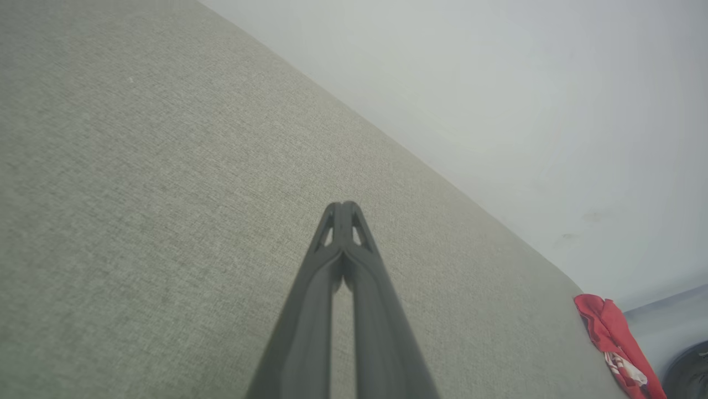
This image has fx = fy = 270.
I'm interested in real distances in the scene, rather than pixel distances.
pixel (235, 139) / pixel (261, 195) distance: 61 millimetres
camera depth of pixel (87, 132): 168 millimetres
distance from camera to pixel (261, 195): 216 millimetres
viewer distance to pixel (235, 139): 236 millimetres
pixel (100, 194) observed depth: 152 millimetres
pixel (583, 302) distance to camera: 490 millimetres
